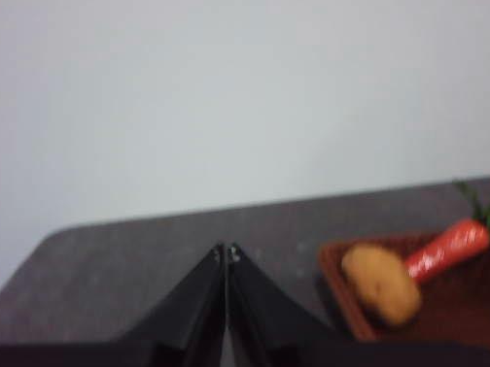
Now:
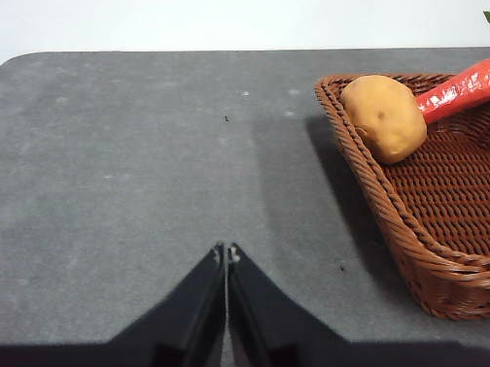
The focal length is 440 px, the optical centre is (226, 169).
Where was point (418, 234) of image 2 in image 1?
out of view
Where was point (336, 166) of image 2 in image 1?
[347, 331]
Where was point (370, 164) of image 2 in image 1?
hidden
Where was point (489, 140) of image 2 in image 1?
[482, 293]
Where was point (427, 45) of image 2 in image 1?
[418, 183]
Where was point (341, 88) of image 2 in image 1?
[341, 256]
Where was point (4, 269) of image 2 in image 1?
out of view
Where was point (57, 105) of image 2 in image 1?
[91, 284]
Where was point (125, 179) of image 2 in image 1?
hidden
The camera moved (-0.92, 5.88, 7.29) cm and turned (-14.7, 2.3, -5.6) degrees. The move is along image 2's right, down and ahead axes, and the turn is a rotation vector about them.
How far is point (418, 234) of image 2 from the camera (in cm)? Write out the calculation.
Same point in image 1: out of view, so can't triangulate
Depth by eye ~ 23.5 cm
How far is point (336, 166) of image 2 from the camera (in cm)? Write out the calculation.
Same point in image 1: (347, 331)
Lens distortion: small
Corrected for the turn = (347, 331) rotated by (14.7, -2.3, 5.6) degrees = (312, 220)
Parallax in y = 220 - 166 = 54 px
Pixels from centre = 220 - 169 = 51 px
Depth = (focal length * move down - pixels from centre * move ahead) / parallax = (440 * 5.88 - 51 * 7.29) / 54 = (2587.2 - 371.79) / 54 = 2215.41 / 54 = 41.0 cm
